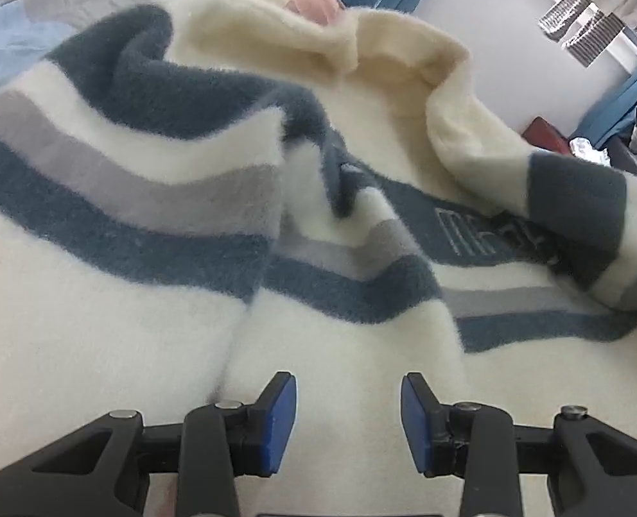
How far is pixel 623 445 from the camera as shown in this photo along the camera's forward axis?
0.07 m

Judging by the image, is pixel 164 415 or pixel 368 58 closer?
pixel 164 415

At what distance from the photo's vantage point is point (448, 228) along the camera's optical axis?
1.251 feet

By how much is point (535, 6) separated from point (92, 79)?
2142 millimetres

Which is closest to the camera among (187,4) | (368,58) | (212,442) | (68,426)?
(212,442)

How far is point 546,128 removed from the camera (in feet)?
6.57

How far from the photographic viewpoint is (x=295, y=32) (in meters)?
0.36

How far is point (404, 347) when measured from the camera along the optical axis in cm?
21.7

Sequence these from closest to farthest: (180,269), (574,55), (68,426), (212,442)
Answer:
(212,442) → (68,426) → (180,269) → (574,55)

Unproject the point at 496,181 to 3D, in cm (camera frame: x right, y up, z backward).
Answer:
(15.6, 7.0, -40.2)

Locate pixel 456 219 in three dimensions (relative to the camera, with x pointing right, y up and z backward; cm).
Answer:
(11.7, 3.4, -39.9)

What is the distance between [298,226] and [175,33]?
0.15 meters

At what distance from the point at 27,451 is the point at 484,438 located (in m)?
0.12

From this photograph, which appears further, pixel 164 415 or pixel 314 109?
pixel 314 109

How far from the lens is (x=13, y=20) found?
26.7cm

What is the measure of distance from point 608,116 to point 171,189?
234.8 centimetres

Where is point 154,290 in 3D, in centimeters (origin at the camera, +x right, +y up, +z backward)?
(-6.1, -1.1, -17.2)

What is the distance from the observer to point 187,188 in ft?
0.69

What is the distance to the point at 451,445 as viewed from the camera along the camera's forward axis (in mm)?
95

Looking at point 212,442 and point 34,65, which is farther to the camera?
point 34,65

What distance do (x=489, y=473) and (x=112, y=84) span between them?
24.6 centimetres

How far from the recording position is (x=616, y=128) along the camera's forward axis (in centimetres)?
191.3

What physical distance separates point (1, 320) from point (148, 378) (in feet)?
0.18
